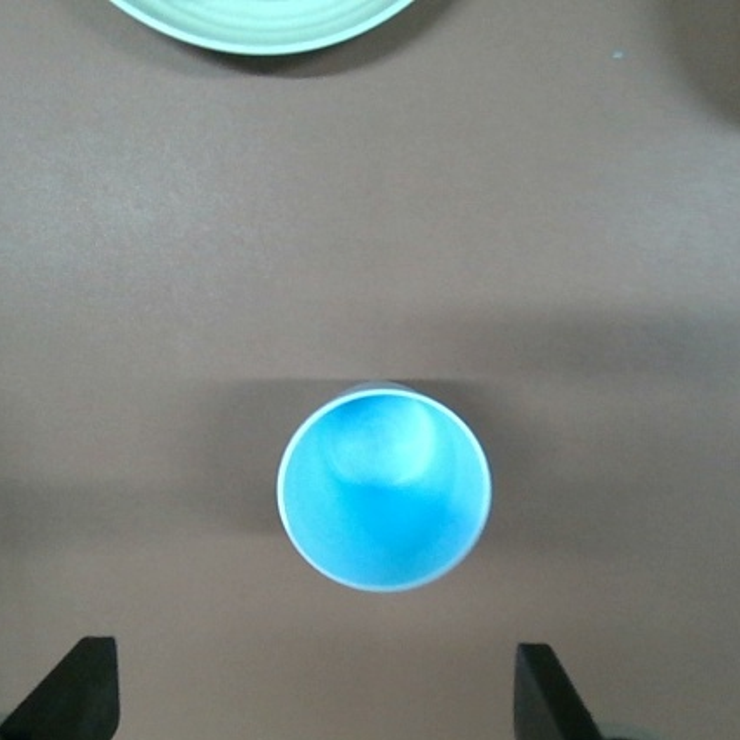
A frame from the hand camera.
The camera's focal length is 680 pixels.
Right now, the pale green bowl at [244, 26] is 25.4 cm from the gripper tips.
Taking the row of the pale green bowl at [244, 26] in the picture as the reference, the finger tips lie below it.
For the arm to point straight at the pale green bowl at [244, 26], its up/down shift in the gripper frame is 21.5 cm up.
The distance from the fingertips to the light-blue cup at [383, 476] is 16.8 cm.
